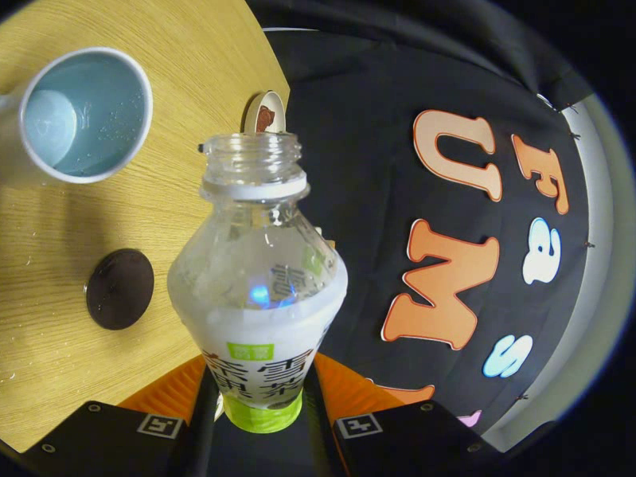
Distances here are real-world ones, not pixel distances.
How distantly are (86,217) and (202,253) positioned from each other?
174 mm

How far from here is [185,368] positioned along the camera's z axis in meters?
0.107

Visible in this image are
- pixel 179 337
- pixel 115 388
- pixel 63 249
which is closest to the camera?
pixel 63 249

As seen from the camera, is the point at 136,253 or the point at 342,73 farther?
the point at 342,73

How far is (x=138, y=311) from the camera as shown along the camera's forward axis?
0.238 m

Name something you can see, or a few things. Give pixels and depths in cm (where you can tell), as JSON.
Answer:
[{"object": "clear plastic bottle", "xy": [256, 284]}, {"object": "dark round coaster", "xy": [119, 290], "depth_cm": 20.3}, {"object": "black booth cloth", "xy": [368, 188], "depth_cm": 63.8}, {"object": "white cup", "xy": [73, 121], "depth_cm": 10.4}]

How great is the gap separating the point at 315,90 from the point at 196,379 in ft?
2.697

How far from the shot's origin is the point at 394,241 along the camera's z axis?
623mm

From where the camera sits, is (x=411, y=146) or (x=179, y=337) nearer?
(x=179, y=337)

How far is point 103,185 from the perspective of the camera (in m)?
0.163

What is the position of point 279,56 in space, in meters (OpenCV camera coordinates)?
(-0.083, -0.713, 0.673)

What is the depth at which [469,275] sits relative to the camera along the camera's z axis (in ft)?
1.967

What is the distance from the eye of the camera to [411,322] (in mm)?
605

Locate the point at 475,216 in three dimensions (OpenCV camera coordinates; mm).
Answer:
(431, -68, 610)

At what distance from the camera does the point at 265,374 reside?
0.272 ft

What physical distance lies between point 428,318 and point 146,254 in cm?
63.5

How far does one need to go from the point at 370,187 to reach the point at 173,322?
548 millimetres

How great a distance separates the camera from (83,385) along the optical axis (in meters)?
0.139
